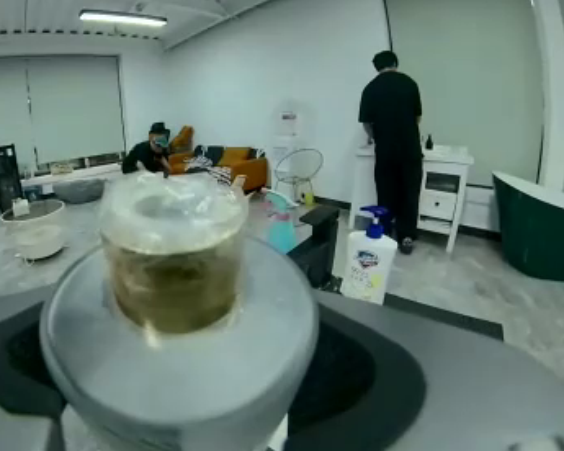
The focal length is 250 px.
- how far apart the surface at [10, 329] and the surface at [95, 142]
- 5.03 m
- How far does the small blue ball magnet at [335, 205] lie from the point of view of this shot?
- I can't spot any small blue ball magnet.
- Which would the camera see as farther away: the surface at [40, 121] or the surface at [72, 321]?
- The surface at [40, 121]
